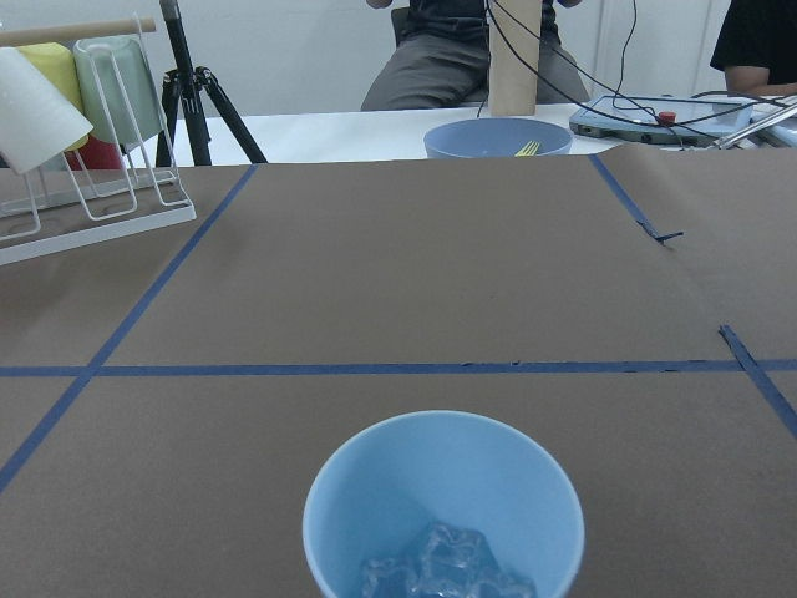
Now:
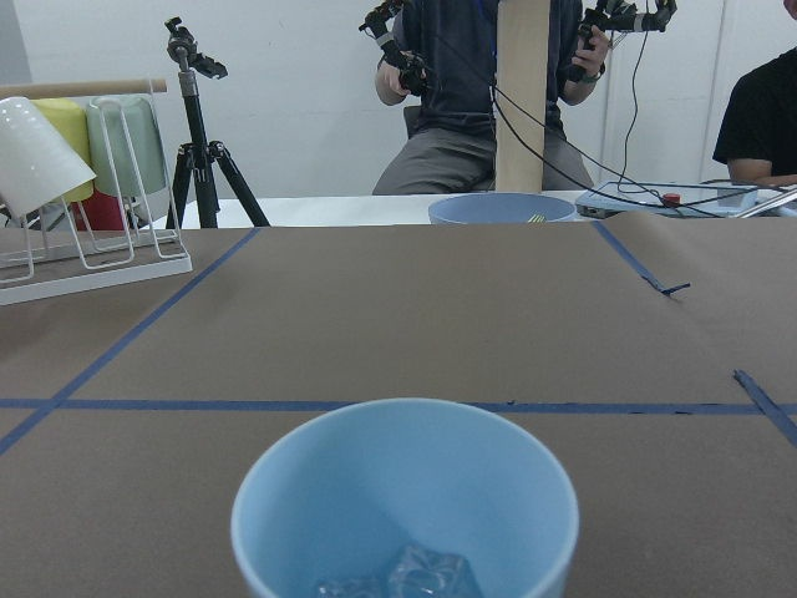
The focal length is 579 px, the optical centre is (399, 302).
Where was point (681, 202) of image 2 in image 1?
[676, 121]
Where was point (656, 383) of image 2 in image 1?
[649, 339]
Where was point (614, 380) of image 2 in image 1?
[610, 337]
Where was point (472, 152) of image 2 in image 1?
[463, 61]
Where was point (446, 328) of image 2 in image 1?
[452, 282]
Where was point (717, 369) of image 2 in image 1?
[705, 324]
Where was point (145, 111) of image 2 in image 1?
[135, 52]
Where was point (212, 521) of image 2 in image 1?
[259, 486]
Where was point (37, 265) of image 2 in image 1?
[40, 215]
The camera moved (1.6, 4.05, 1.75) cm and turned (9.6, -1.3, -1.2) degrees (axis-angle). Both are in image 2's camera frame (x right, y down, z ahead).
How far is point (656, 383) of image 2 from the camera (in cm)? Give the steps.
Same point in image 1: (649, 339)
Lens distortion: small
With the camera's turn undone = (649, 339) rotated by (-9.6, 1.3, 1.2) degrees = (670, 445)
Parallax in y = 445 - 383 = 62 px
Pixels from centre = 445 - 302 = 143 px
Depth = (focal length * move down - pixels from centre * move ahead) / parallax = (579 * 4.05 - 143 * 1.75) / 62 = (2344.95 - 250.25) / 62 = 2094.7 / 62 = 33.8 cm
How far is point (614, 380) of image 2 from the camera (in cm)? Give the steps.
Same point in image 1: (610, 337)
Lens distortion: small
With the camera's turn undone = (610, 337) rotated by (-9.6, 1.3, 1.2) degrees = (629, 442)
Parallax in y = 442 - 380 = 62 px
Pixels from centre = 442 - 302 = 140 px
Depth = (focal length * move down - pixels from centre * move ahead) / parallax = (579 * 4.05 - 140 * 1.75) / 62 = (2344.95 - 245) / 62 = 2099.95 / 62 = 33.9 cm
